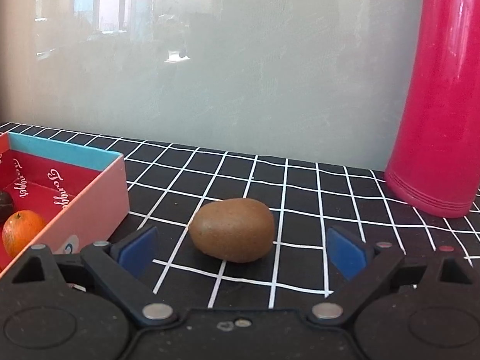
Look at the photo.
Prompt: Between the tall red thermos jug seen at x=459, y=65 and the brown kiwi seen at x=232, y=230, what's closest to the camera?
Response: The nearer one is the brown kiwi.

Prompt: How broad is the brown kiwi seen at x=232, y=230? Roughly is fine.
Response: I'd put it at 6 centimeters.

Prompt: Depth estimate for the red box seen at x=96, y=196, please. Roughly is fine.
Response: 18 centimeters from the camera.

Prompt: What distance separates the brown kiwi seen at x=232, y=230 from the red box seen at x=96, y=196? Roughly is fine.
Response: Roughly 10 centimeters.

